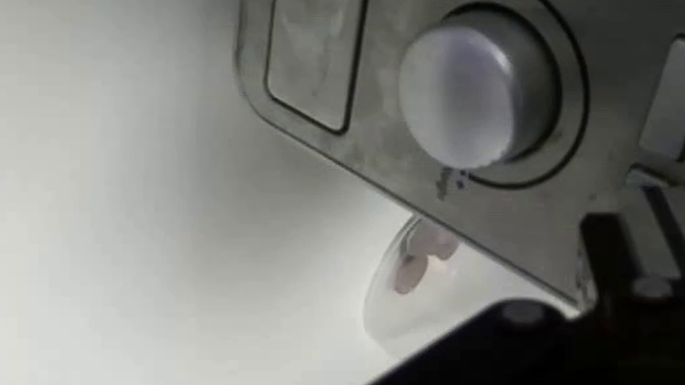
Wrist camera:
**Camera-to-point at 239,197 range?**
28 centimeters

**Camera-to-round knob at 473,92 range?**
17 centimeters

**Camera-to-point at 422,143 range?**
18 centimeters

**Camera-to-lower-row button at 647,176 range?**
16 centimeters

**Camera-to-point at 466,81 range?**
17 centimeters

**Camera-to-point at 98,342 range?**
27 centimeters

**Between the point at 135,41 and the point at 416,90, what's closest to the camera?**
the point at 416,90

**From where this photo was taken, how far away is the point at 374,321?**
38 centimeters

